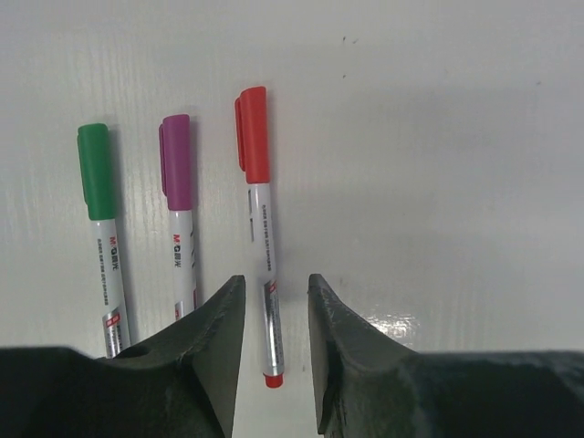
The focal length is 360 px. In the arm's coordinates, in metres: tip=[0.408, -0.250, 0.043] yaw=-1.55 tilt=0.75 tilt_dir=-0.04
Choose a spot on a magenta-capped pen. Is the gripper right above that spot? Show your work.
Magenta-capped pen: at (173, 131)
Where the gripper would land: (276, 270)
Error right in the image ≈ -0.045 m
Error up in the image ≈ 0.064 m
Image right, in the arm's axes = (cos(yaw), sin(yaw)) = (cos(-1.55), sin(-1.55)) = (0.021, -1.000)
Image up, in the arm's axes = (-sin(yaw), cos(yaw)) = (1.000, 0.021)
Move = error right × image right + error up × image up = -0.045 × (0.021, -1.000) + 0.064 × (1.000, 0.021) = (0.063, 0.046) m
Goal = tip + move = (0.408, -0.250) + (0.063, 0.046) = (0.471, -0.204) m
Distance to move = √(0.063² + 0.046²) = 0.078 m
Lined up (within 0.02 m)? 0.078 ≥ 0.02, so no
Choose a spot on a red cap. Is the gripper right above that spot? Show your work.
Red cap: at (252, 102)
Where the gripper would land: (276, 270)
Error right in the image ≈ -0.010 m
Error up in the image ≈ 0.076 m
Image right, in the arm's axes = (cos(yaw), sin(yaw)) = (cos(-1.55), sin(-1.55)) = (0.021, -1.000)
Image up, in the arm's axes = (-sin(yaw), cos(yaw)) = (1.000, 0.021)
Move = error right × image right + error up × image up = -0.010 × (0.021, -1.000) + 0.076 × (1.000, 0.021) = (0.076, 0.012) m
Goal = tip + move = (0.408, -0.250) + (0.076, 0.012) = (0.484, -0.238) m
Distance to move = √(0.076² + 0.012²) = 0.077 m
Lined up (within 0.02 m)? 0.077 ≥ 0.02, so no
